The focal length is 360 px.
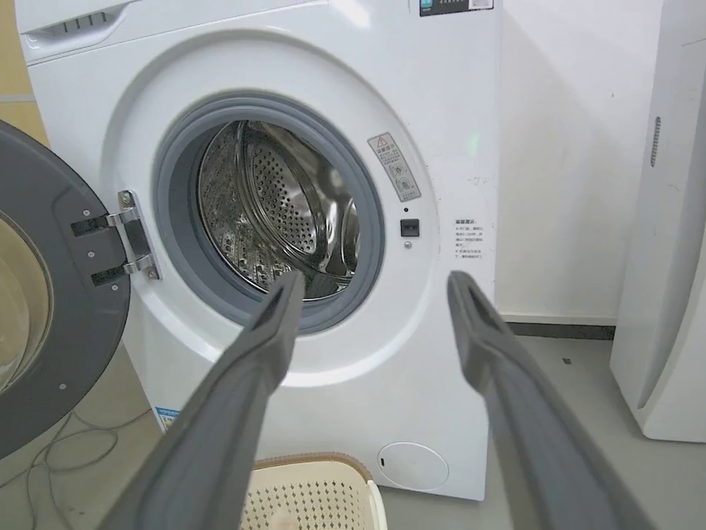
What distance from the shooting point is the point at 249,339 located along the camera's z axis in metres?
0.087

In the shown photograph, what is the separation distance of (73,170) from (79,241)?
0.094 m

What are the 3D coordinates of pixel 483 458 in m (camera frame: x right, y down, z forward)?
(0.193, 0.286, 0.526)

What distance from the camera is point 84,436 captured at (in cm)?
84.9

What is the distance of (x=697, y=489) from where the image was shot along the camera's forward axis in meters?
0.544

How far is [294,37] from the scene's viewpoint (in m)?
0.374

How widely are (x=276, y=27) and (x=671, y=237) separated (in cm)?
62.8

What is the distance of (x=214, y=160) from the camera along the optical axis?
22.12 inches

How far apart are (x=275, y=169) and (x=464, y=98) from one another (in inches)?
22.96

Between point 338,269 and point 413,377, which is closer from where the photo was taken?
point 413,377

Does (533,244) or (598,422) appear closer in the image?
(598,422)

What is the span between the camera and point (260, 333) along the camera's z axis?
3.48 inches

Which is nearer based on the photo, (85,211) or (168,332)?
(85,211)

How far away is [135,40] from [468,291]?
1.702 feet

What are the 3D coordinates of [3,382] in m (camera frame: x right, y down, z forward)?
(-0.432, 0.145, 0.448)

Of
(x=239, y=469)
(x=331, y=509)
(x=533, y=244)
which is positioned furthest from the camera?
(x=533, y=244)

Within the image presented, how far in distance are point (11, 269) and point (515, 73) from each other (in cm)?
89.9

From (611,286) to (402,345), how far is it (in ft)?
2.210

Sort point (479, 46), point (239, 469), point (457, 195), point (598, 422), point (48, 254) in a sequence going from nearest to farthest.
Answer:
point (239, 469), point (479, 46), point (457, 195), point (48, 254), point (598, 422)

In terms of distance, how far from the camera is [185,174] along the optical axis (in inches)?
20.74

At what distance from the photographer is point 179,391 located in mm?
648

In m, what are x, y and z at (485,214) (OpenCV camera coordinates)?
(0.142, -0.055, 0.383)

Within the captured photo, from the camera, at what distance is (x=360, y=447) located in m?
0.582
